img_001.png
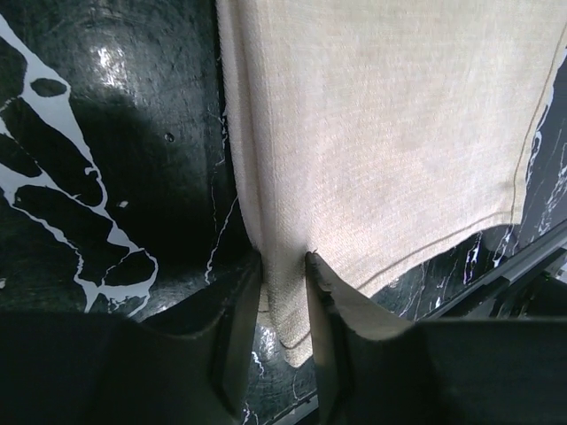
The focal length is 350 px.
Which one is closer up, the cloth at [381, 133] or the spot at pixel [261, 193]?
The spot at pixel [261, 193] is nearer.
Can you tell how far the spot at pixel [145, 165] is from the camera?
Depth: 10.9 centimetres.
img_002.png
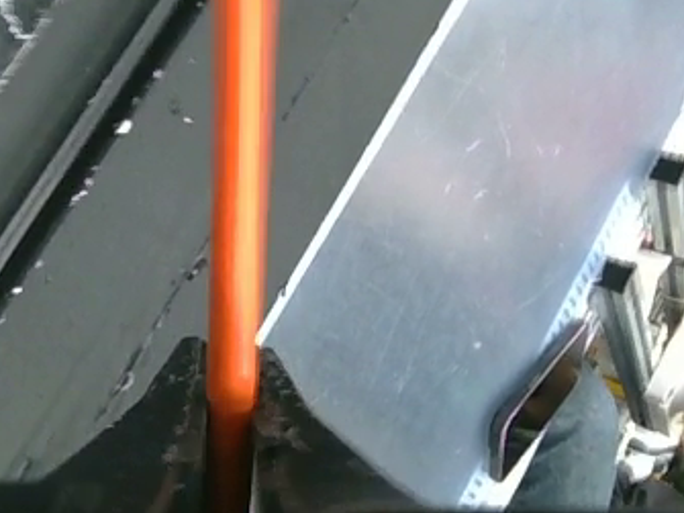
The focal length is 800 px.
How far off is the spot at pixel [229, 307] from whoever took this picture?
It's 9.6 centimetres away.
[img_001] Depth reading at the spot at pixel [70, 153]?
It's 9.6 centimetres away.
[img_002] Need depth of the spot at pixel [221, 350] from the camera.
It's about 10.0 centimetres away.
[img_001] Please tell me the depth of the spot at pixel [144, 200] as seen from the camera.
It's roughly 11.4 centimetres from the lens.
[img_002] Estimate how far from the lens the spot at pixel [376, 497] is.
Depth: 3.5 centimetres.
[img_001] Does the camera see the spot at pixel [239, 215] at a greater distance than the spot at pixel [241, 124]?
yep
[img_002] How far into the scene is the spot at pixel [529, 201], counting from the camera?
Looks like 53.9 centimetres.
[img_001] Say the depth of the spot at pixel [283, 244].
About 13.9 centimetres.
